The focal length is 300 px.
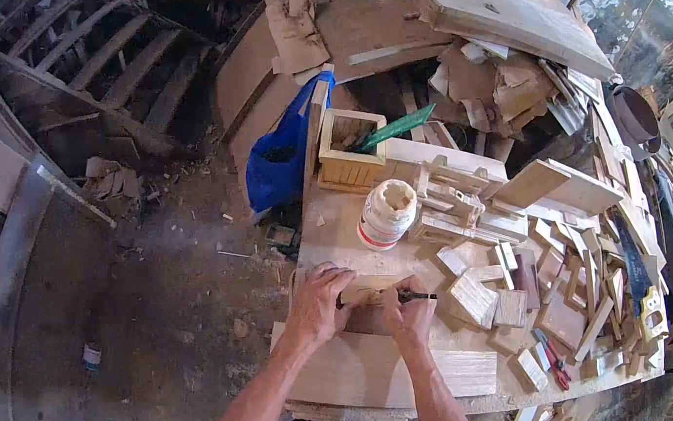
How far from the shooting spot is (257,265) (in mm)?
1429

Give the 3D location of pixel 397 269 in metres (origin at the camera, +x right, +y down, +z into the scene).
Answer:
(0.109, 0.104, 0.523)

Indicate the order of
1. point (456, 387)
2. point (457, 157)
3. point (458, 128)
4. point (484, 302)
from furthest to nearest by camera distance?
point (458, 128)
point (457, 157)
point (484, 302)
point (456, 387)

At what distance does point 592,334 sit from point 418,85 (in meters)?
0.900

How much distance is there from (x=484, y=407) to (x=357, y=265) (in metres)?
0.361

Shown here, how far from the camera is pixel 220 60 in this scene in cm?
173.5

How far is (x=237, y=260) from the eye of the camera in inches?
56.32

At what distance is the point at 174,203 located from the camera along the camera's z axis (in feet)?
4.813

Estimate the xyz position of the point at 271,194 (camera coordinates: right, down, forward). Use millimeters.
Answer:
(-164, -43, 750)

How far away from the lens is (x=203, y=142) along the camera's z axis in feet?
5.367

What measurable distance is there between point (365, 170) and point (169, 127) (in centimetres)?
160.5

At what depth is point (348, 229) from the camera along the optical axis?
0.545 metres

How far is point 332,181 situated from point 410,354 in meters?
0.332

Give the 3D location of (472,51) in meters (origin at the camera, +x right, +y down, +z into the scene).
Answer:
(0.350, -0.452, 0.680)

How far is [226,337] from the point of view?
125.5cm

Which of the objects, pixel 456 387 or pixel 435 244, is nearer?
pixel 456 387

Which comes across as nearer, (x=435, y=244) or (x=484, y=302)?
(x=484, y=302)

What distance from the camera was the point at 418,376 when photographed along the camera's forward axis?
1.216ft

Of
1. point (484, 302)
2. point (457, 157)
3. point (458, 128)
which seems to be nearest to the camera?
point (484, 302)

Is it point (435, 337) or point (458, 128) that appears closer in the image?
point (435, 337)

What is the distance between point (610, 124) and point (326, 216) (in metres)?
1.234

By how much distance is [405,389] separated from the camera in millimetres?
411

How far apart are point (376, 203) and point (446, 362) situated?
29.2 cm
